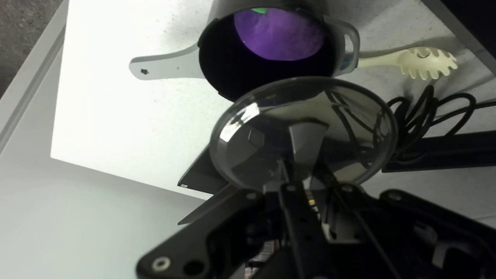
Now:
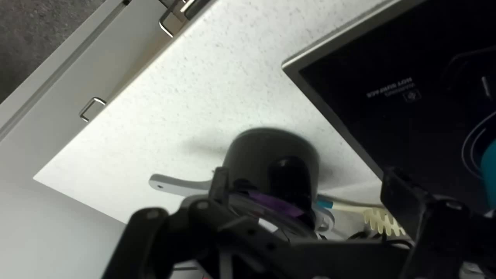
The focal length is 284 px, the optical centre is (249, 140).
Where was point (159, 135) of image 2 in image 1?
[135, 31]
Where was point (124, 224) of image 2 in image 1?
[156, 190]
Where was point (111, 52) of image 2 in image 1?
hidden
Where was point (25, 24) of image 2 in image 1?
[19, 37]
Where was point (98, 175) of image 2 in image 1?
[104, 126]
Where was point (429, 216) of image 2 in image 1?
on the gripper
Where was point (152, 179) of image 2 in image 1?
[131, 63]
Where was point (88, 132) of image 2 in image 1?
[67, 61]
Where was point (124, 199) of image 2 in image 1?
[141, 153]
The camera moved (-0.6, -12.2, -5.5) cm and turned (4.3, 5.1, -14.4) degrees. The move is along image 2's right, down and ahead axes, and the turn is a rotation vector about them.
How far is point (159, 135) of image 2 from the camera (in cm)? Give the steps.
Match in image 1: (135, 31)
Lens distortion: small
Without the rotation = (135, 31) rotated by (-4.3, -5.1, 14.4) degrees = (137, 23)
Disparity in y = 23 - 135 = -112 px
Pixels from centre = 23 - 140 = -117 px
Depth = (focal length * move down - pixels from centre * move ahead) / disparity = (284 * (-12.2) - (-117) * (-5.5)) / (-112) = (-3464.8 - 643.5) / (-112) = -4108.3 / (-112) = 36.7 cm
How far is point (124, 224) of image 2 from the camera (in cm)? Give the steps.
Match in image 1: (156, 190)
Lens distortion: small
Without the rotation = (156, 190) rotated by (-4.3, -5.1, 14.4) degrees = (113, 185)
Disparity in y = 185 - 224 = -39 px
Pixels from centre = 185 - 140 = 45 px
Depth = (focal length * move down - pixels from centre * move ahead) / disparity = (284 * (-12.2) - 45 * (-5.5)) / (-39) = (-3464.8 - (-247.5)) / (-39) = -3217.3 / (-39) = 82.5 cm
